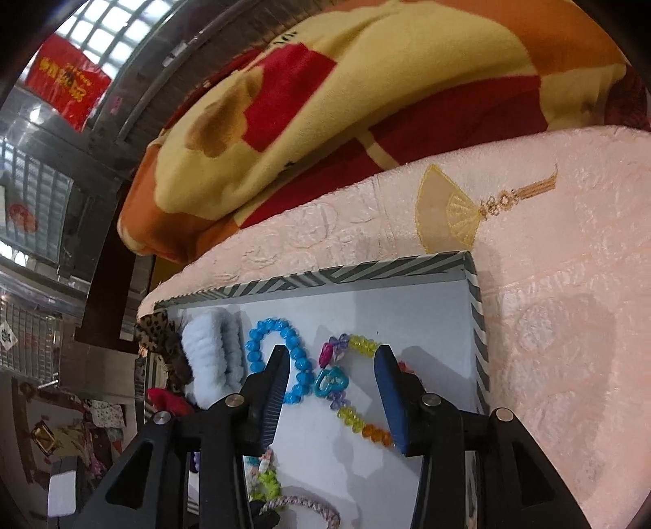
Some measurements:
Camera-to-point at (x=528, y=246) range (centimetres)? Just the number. Answer: 11.3
Calculate the distance from the point at (x=372, y=110) to the point at (x=293, y=123). Report lengths in centimetres. Just the number. Answer: 5.3
How far is the point at (x=293, y=123) from me, looking through this camera (centimetres)? Just the number. Answer: 14.1
28 cm: is the point at (x=346, y=457) farther than that from the camera? Answer: Nope
